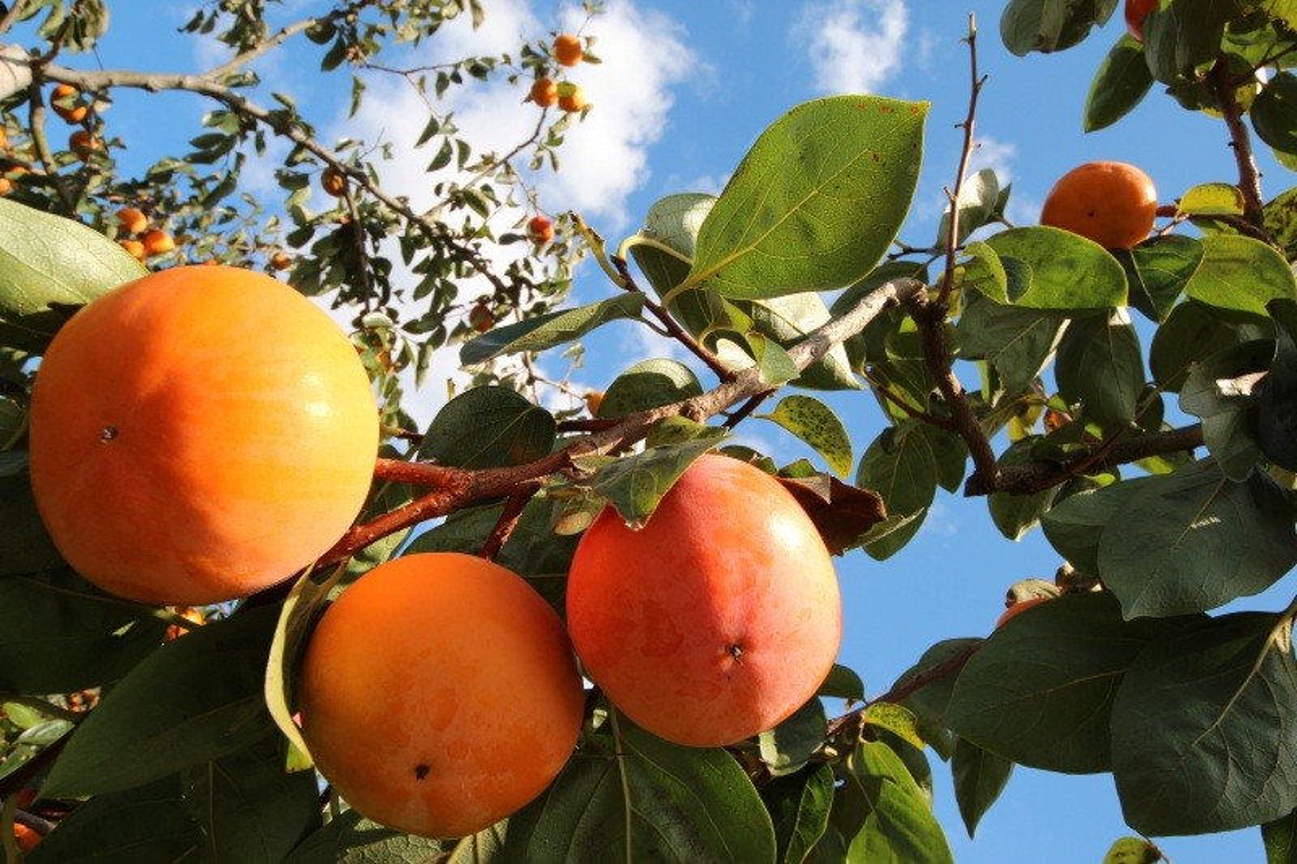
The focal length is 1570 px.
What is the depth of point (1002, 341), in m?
0.62
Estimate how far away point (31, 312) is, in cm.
40.0
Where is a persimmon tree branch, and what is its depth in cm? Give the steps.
Pixel: (594, 444)
Opposite edges: (316, 566), (920, 289)
Apparent size = √((920 − 316)² + (566 − 289)²) = 664 px
True size ≈ 17.2 cm
Distance from the camera = focal length × true size / apparent size = 1570 × 17.2 / 664 = 40.7 cm
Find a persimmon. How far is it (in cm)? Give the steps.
Pixel: (198, 435)
Opposite edges: (42, 513), (357, 360)
Apparent size = √((357 − 42)² + (513 − 360)²) = 350 px
True size ≈ 8.0 cm
Distance from the camera = focal length × true size / apparent size = 1570 × 8.0 / 350 = 35.9 cm
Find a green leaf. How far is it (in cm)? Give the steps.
Pixel: (1051, 683)
Opposite edges: (975, 743), (1156, 620)
Apparent size = √((1156 − 975)² + (743 − 620)²) = 219 px
True size ≈ 6.9 cm
Distance from the camera = focal length × true size / apparent size = 1570 × 6.9 / 219 = 49.5 cm
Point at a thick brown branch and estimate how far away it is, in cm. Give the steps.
Pixel: (1087, 462)
Opposite edges: (965, 493), (1202, 433)
Apparent size = √((1202 − 965)² + (493 − 433)²) = 244 px
True size ≈ 10.1 cm
Distance from the camera = focal length × true size / apparent size = 1570 × 10.1 / 244 = 65.0 cm
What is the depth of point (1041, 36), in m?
0.74
